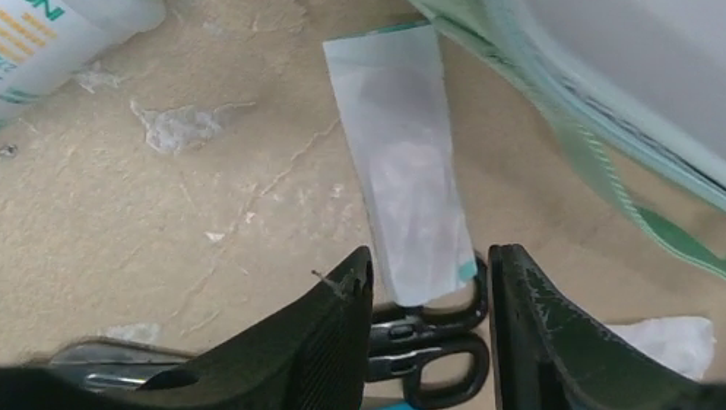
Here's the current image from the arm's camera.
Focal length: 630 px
Nearer to camera: point (703, 317), or point (323, 393)?
point (323, 393)
Determine whether point (276, 369) is positioned farther from the camera than point (29, 324).
no
distance from camera to point (678, 333) (mm)? Roughly is fine.
254
Let me know the depth of point (611, 375). Give it in mm. Roughly is fine.
73
I'd like the distance from the camera to point (34, 291). Give it in mm. Roughly is fine.
191
Judging from the image, how far is point (611, 375) from point (276, 369) (mm)? Roughly is fine.
41
Point (323, 393) is how far from point (703, 317) (mm)? Roughly is fine.
224
I want to know how far point (34, 291) is from point (678, 333). Give it in mm. Roughly is fine.
233
